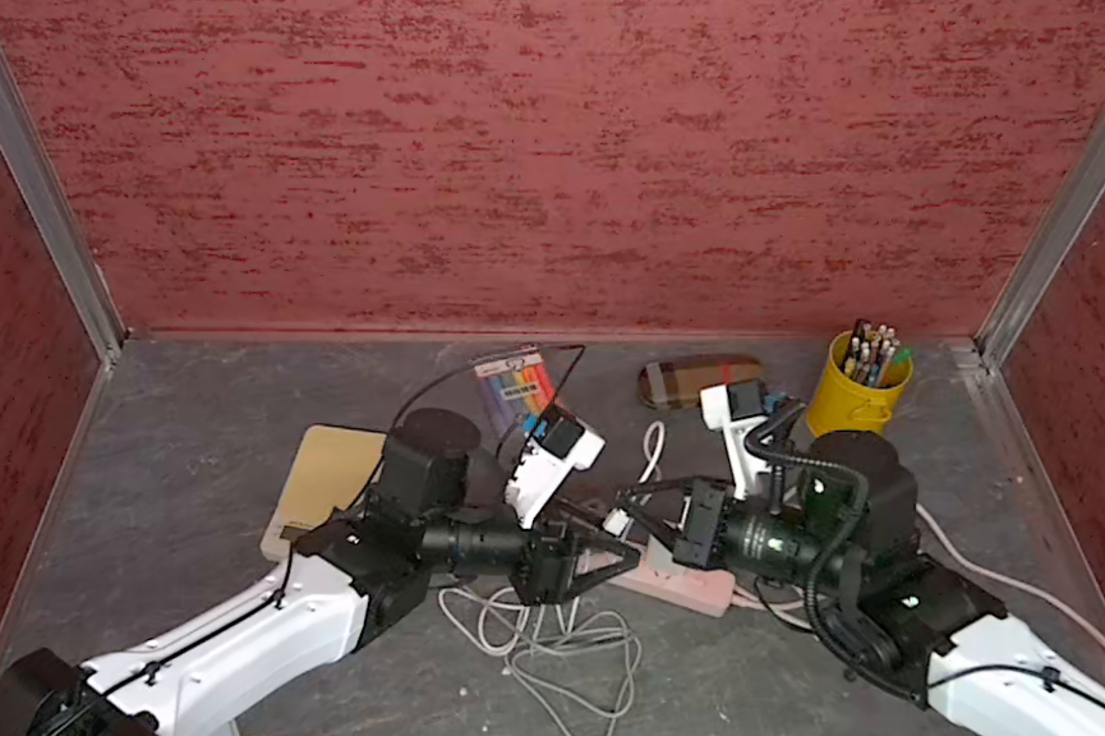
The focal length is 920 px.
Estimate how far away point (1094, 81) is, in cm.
99.0
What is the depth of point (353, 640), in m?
0.619
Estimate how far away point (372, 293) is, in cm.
121.8
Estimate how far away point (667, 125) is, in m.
1.007
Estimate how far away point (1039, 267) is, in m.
1.148
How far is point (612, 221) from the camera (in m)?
1.120
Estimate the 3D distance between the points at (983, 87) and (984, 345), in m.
0.395
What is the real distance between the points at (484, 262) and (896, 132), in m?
0.497
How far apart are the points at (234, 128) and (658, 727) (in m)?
0.778
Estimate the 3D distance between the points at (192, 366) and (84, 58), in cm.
38.9
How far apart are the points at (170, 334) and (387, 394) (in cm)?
34.3
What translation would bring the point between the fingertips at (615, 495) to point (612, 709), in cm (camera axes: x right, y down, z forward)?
1.3, 22.0, 14.2
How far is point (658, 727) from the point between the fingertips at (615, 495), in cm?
28.4
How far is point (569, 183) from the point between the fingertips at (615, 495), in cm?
45.2
